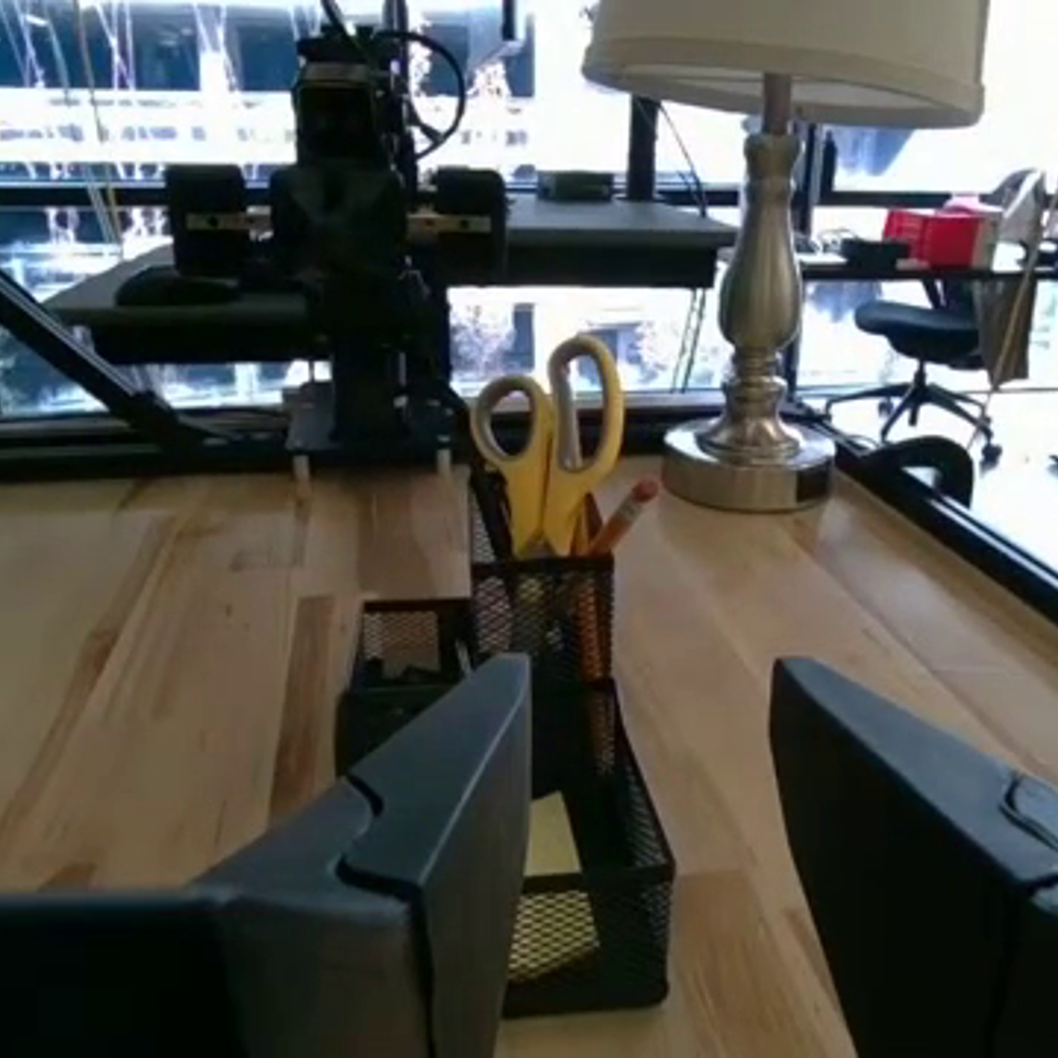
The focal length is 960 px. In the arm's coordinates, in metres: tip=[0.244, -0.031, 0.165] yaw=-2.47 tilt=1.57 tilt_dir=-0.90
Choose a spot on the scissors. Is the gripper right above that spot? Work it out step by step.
Scissors: pixel (545, 471)
Spot straight below the gripper: below the picture
Gap right in the picture: about -0.022 m
Gap up in the picture: about 0.294 m
Picture right, in the arm's axes = (cos(yaw), sin(yaw)) = (cos(-2.47), sin(-2.47)) = (-0.783, -0.622)
Picture up, in the arm's axes = (-sin(yaw), cos(yaw)) = (0.622, -0.783)
Move = gap right * picture right + gap up * picture up = -0.022 * (-0.783, -0.622) + 0.294 * (0.622, -0.783) = (0.200, -0.217) m
New position = tip + move = (0.244, -0.031) + (0.200, -0.217) = (0.444, -0.248) m
Length of the move = sqrt(0.200^2 + (-0.217)^2) = 0.295 m
Lined up (within 0.02 m)? 0.295 >= 0.02, so no
